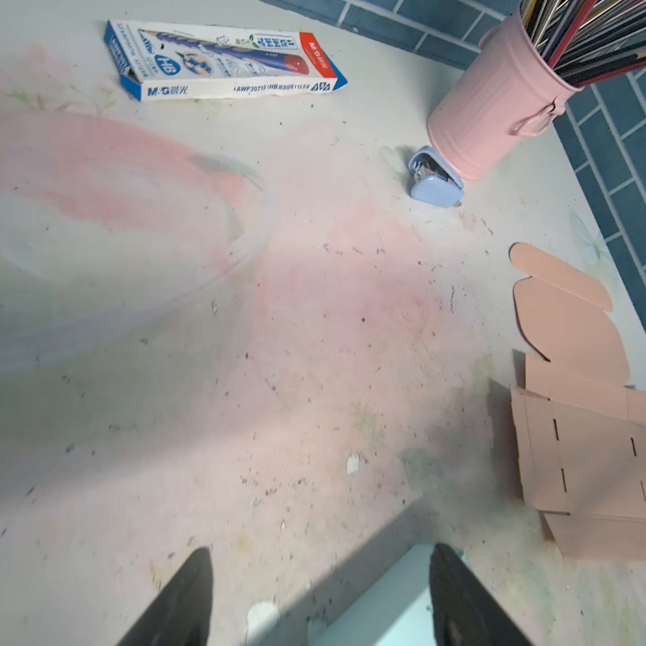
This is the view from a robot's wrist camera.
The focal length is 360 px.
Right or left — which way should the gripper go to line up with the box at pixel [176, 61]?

Left

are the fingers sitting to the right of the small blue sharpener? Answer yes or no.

No

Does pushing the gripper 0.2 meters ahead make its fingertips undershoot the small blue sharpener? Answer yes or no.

Yes

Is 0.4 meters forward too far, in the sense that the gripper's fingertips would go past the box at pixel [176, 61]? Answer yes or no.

Yes

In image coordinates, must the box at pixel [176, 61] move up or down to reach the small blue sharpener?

Down

